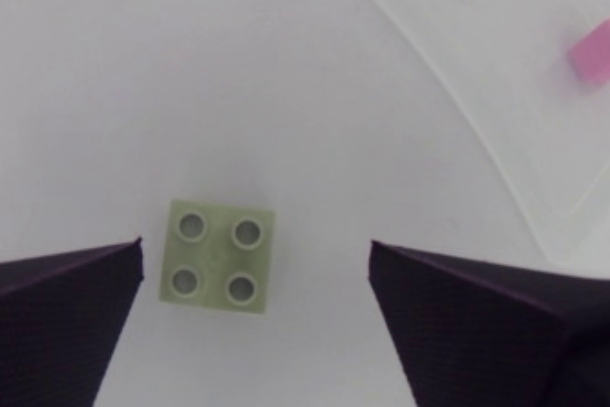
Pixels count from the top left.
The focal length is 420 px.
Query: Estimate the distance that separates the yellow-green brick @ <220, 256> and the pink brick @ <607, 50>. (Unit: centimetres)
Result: 18.4
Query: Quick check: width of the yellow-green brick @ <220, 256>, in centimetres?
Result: 3.0
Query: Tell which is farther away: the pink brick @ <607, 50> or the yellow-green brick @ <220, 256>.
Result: pink brick
